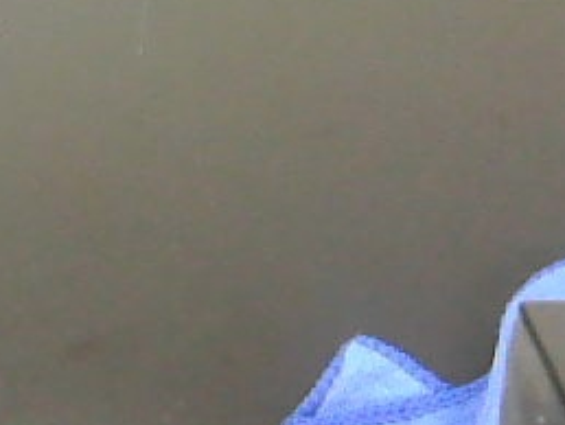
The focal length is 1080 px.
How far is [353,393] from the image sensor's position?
1.064 feet

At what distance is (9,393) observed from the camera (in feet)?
1.112

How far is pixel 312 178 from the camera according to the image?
0.371m

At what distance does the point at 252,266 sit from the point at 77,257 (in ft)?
0.193

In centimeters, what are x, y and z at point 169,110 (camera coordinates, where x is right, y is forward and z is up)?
(-4.1, 39.0, 3.7)

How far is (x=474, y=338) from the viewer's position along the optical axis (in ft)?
1.111

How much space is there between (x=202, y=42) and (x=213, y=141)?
0.152 feet

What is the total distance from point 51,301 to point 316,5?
0.151 metres

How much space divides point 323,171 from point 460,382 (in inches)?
3.33

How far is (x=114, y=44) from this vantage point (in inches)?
16.05

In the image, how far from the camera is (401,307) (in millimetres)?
345

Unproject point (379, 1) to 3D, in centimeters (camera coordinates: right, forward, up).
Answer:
(3.7, 41.1, 8.1)

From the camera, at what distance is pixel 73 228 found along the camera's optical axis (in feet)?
1.204

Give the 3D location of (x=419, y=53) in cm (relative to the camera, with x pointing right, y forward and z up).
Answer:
(5.0, 39.6, 5.8)

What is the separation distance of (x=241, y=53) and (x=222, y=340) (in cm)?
11.5

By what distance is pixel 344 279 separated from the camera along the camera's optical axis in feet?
1.154

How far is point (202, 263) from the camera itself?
35.8cm
